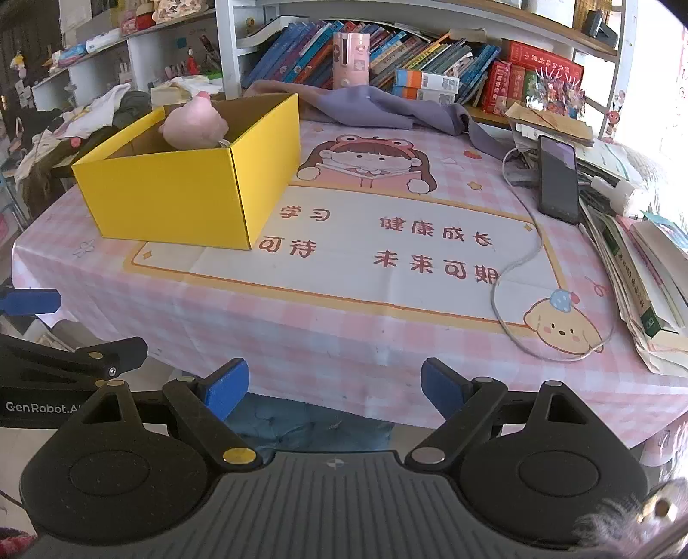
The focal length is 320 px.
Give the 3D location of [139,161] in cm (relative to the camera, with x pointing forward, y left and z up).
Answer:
(25.9, 19.3, 12.4)

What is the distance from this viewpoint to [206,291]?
29.1 centimetres

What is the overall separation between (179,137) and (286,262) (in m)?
0.254

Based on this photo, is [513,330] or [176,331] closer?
[513,330]

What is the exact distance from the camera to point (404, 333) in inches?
10.25

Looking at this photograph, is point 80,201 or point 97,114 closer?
point 80,201

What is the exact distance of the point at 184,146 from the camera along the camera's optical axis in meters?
0.390

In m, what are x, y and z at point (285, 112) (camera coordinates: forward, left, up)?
(0.361, 0.061, 0.219)

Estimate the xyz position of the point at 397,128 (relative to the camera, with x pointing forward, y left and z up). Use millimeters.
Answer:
(599, -130, 326)

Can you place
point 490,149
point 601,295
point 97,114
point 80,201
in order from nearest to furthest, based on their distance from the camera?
point 601,295 < point 80,201 < point 490,149 < point 97,114

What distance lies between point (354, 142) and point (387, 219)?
252 millimetres

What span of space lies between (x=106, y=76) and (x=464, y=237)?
4.906 feet

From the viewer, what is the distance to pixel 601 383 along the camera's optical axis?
216mm

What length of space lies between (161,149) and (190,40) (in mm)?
780

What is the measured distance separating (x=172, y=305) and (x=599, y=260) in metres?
0.533

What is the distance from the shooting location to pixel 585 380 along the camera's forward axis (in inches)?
8.65

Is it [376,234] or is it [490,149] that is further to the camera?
[490,149]

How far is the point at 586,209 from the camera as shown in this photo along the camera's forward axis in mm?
383

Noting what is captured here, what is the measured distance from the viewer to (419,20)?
24.31 inches

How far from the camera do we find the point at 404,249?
0.333m

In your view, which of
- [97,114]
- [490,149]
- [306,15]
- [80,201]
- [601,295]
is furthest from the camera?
[306,15]

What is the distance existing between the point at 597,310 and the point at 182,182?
0.461 meters

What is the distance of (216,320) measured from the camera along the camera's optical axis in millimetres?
287
